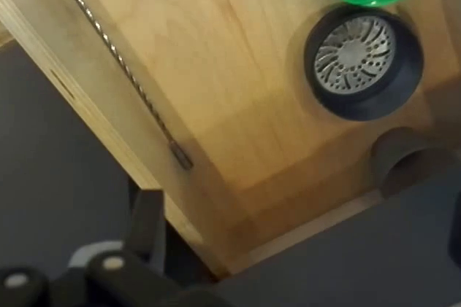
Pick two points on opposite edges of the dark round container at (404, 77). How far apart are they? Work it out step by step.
Actual size ≈ 9.5 cm
Edges: (304, 57), (422, 71)
Size in the image = sqrt((422 - 304)^2 + (71 - 57)^2) = 119 px
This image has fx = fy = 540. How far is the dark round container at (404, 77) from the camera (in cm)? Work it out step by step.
Depth = focal length * actual size / size in the image = 540 * 9.5 / 119 = 43.1 cm
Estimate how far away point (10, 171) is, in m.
0.553
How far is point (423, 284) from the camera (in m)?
0.311
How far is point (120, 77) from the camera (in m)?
0.398
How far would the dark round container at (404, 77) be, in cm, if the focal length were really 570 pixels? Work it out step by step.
Depth = focal length * actual size / size in the image = 570 * 9.5 / 119 = 45.5 cm
